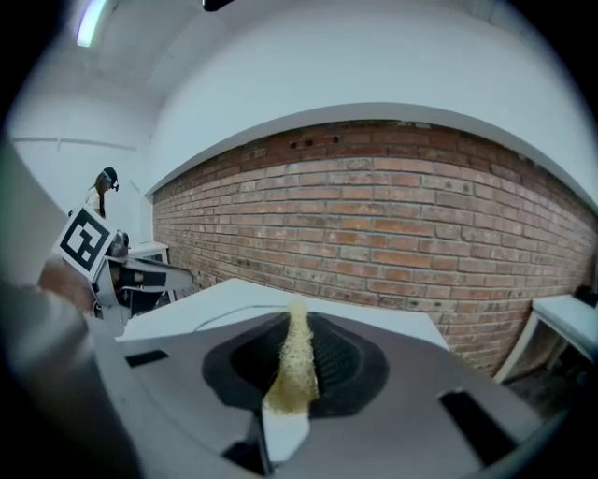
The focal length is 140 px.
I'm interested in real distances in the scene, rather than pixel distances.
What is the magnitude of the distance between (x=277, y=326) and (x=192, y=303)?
47.5cm

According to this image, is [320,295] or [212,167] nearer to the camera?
[320,295]

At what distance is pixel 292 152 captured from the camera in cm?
57.8

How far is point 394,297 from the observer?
1.561 feet

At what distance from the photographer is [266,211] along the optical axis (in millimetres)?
659

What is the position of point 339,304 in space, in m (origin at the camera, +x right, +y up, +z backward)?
(0.134, -0.214, -0.451)

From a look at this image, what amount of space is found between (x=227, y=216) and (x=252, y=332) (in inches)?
32.67

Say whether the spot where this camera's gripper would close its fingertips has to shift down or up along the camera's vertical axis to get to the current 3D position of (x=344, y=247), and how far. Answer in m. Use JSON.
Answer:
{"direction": "up", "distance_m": 0.031}

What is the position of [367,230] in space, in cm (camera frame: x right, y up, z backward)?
(25.1, 4.3, -49.9)

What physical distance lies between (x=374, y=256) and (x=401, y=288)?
0.557ft

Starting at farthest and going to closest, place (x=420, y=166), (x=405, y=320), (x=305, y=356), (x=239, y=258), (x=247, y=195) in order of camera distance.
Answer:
(x=239, y=258) > (x=247, y=195) > (x=420, y=166) > (x=405, y=320) > (x=305, y=356)

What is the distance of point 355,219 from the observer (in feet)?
1.680

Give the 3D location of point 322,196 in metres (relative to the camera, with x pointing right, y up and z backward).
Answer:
(0.090, 0.182, -0.551)

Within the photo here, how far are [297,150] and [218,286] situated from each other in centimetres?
68.2

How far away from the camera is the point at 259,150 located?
2.113 feet

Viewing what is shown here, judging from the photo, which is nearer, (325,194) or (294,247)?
(325,194)

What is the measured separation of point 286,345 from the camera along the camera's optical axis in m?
0.094

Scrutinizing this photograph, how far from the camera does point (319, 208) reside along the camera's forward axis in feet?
1.843

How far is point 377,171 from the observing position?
459mm

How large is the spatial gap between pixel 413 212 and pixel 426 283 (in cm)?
27.7

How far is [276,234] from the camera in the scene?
65.1 cm

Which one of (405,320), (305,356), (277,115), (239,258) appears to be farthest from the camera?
(239,258)

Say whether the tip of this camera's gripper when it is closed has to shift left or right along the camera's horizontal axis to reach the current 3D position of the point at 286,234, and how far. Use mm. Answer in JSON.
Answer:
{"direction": "left", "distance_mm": 57}

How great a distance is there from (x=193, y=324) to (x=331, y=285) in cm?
50.2

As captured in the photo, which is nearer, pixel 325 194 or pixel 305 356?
pixel 305 356

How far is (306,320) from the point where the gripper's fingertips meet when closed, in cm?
1.6

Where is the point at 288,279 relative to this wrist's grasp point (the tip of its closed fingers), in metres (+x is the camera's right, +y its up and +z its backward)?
(-0.051, -0.122, -0.542)
